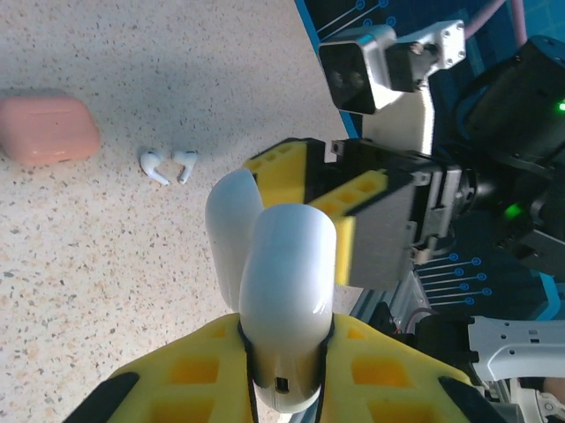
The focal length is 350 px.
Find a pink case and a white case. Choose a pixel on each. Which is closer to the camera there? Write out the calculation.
Pink case: at (48, 129), depth ≈ 22.0 cm
White case: at (288, 291), depth ≈ 6.7 cm
Comparison: 6.7 < 22.0
Closer to the camera: white case
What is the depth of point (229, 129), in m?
0.395
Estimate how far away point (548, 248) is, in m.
0.227
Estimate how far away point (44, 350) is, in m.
0.207
